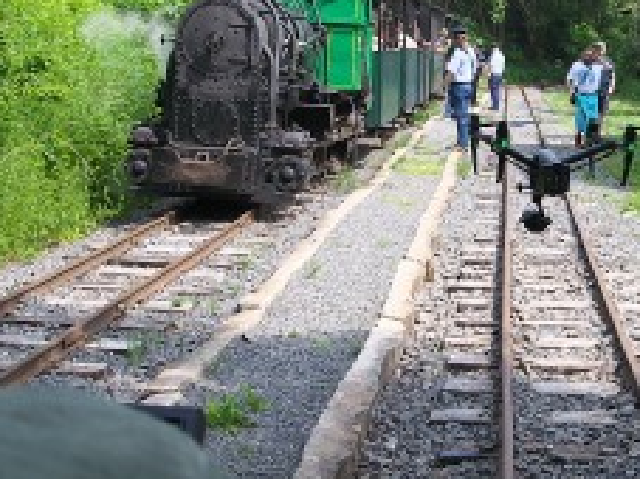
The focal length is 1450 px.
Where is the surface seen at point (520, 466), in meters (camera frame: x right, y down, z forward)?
(0.93, 1.06, 6.74)

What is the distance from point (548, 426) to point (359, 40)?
12565 millimetres

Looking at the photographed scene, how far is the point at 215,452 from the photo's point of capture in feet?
22.6

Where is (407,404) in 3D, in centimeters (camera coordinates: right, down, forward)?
(47, 89, 788)

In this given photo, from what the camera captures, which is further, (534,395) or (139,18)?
(139,18)

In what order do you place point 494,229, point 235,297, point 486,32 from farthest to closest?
point 486,32
point 494,229
point 235,297

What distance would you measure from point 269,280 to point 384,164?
33.6 feet

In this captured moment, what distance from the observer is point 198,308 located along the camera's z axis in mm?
10563

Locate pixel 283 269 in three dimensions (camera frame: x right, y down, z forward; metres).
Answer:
(-0.28, 0.23, 11.69)

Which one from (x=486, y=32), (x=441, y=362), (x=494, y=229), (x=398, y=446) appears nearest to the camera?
(x=398, y=446)

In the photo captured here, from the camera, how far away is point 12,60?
14793mm

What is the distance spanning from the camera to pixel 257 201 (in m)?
15.8

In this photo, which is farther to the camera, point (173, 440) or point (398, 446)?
point (398, 446)

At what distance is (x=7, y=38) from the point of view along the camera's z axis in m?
14.8

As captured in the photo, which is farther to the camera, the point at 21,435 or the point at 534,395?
the point at 534,395

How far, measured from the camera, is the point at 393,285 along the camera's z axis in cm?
1061

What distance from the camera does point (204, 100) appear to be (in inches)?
604

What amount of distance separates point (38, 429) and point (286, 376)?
7432mm

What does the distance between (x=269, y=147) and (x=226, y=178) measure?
588mm

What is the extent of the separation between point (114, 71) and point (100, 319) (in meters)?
7.35

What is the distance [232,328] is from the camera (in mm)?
9505

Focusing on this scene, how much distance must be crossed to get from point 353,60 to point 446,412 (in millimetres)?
12105

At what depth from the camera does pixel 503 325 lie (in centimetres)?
947
